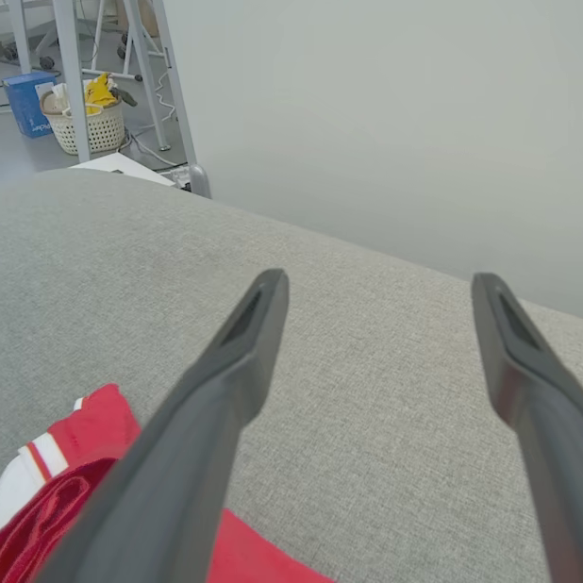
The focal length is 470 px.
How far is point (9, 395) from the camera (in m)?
0.310
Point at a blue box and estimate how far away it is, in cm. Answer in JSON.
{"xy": [26, 86], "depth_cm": 169.4}
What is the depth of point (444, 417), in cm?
30.3
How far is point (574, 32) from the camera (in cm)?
45.6
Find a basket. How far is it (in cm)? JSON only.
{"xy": [106, 122], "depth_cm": 153.9}
